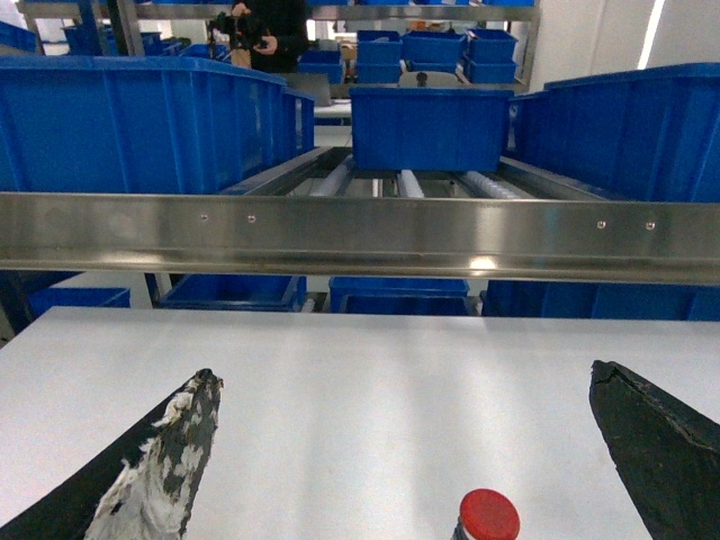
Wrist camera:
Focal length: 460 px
The estimated depth of the spot at pixel 548,145 from the camera is 0.924 m.
The depth at the spot at pixel 176,132 is 0.523 m.
The front-to-back separation from the spot at pixel 183,467 back to the spot at pixel 368,488 is 0.310 m.
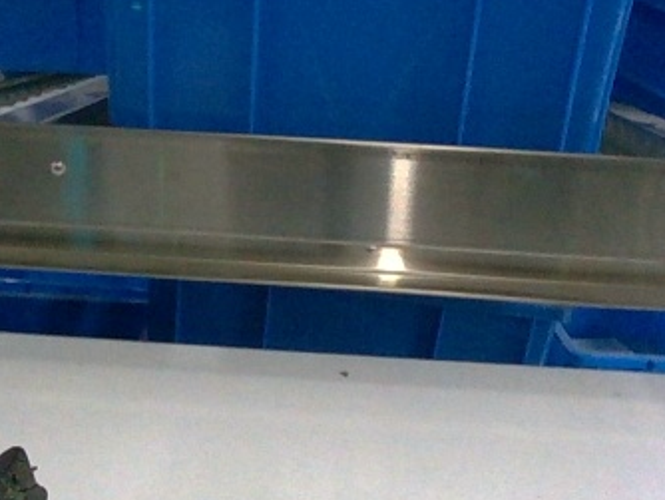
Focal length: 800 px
The estimated depth of the spot at pixel 168,52 from the camera is 0.502 m.
The depth at the spot at pixel 32,84 is 0.981 m.
